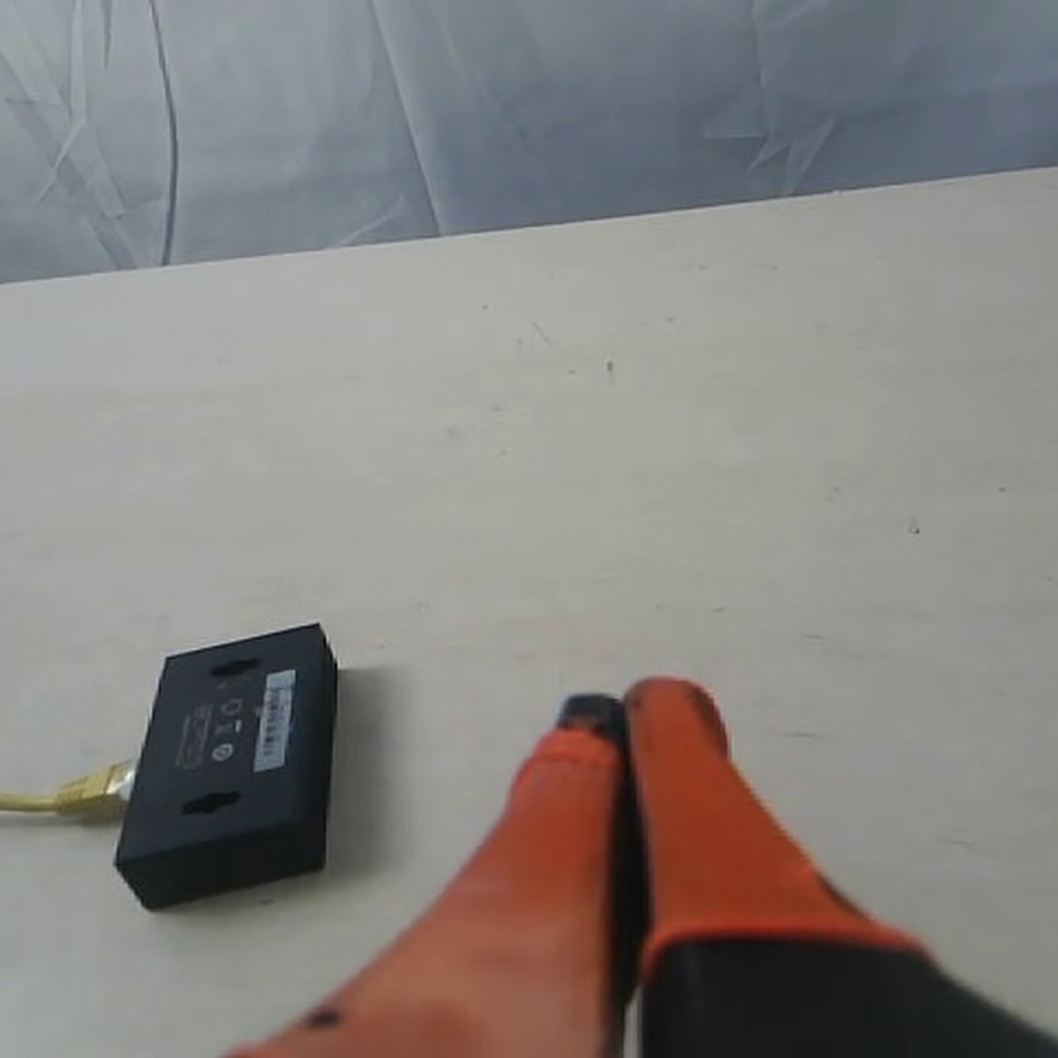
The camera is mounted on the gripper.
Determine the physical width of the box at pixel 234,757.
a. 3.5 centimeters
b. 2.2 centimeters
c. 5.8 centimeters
c.
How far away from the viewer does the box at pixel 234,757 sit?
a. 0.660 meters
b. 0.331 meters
b.
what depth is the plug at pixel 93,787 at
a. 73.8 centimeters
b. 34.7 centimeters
b.
